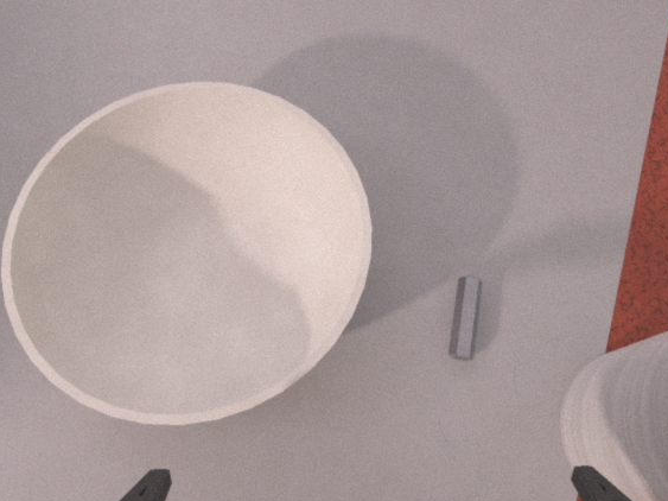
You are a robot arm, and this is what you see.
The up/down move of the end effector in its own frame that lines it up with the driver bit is 0.5 cm up.
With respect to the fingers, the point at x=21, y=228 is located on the left.
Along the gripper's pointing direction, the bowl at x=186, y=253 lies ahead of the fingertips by 9.9 cm.
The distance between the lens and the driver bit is 20.2 cm.
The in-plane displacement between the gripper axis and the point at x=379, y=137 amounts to 1.0 cm right and 6.2 cm up.
